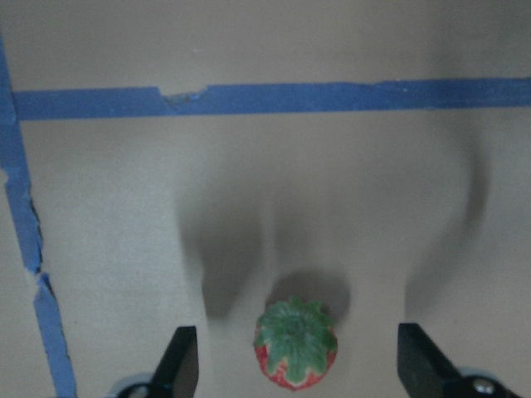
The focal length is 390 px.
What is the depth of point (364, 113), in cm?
13.4
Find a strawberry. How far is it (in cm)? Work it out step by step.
Pixel: (295, 342)
Edge pixels: (256, 356), (333, 331)
Size in pixels = √((333 - 256)² + (356 - 331)²) = 81 px
Real size ≈ 3.0 cm
Distance from the camera = focal length · real size / size in pixels = 390 · 3.0 / 81 = 14.4 cm
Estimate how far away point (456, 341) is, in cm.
16.6
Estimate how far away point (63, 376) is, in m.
0.165
